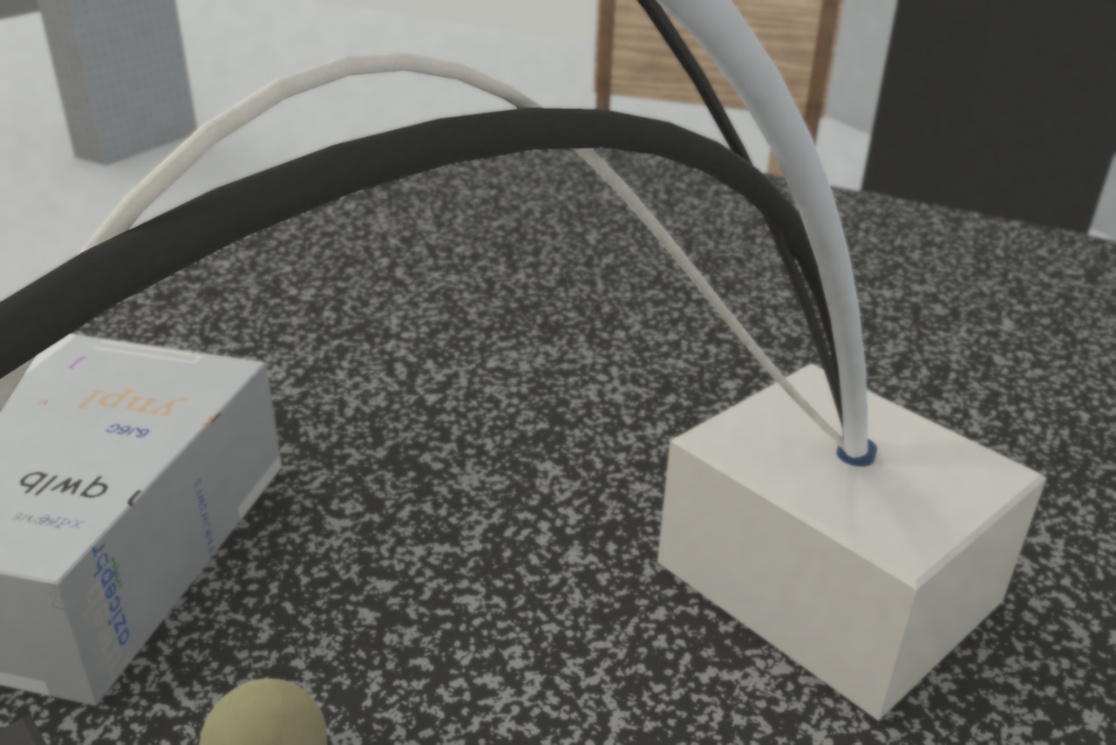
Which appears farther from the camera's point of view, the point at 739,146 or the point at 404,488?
the point at 404,488

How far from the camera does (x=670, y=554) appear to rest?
448 mm

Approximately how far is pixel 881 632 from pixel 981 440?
0.226 m

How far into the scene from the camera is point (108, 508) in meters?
0.384

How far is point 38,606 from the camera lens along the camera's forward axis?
35.7 centimetres

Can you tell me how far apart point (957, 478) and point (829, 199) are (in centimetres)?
19.5

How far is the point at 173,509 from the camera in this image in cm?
41.7

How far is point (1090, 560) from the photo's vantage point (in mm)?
469

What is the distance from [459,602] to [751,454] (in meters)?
0.143

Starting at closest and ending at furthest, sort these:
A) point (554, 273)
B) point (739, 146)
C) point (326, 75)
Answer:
point (326, 75)
point (739, 146)
point (554, 273)

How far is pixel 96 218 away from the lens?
9.223ft

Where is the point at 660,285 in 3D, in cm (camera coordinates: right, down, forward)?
(7.3, -6.2, 70.7)

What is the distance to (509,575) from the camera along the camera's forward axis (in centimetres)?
45.0

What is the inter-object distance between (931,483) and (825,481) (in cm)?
4.3

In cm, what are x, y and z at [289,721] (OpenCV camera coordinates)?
(-9.0, 11.7, 33.2)

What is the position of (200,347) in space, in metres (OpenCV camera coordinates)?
(-0.223, -0.015, 0.616)

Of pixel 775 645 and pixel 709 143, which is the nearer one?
pixel 709 143

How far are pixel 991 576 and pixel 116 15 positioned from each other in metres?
3.287

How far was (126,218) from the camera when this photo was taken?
14.7 centimetres

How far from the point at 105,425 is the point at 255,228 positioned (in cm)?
31.3

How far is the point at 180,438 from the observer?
424 millimetres

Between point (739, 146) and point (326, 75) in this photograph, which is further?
point (739, 146)

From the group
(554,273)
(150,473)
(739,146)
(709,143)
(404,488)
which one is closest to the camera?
(709,143)
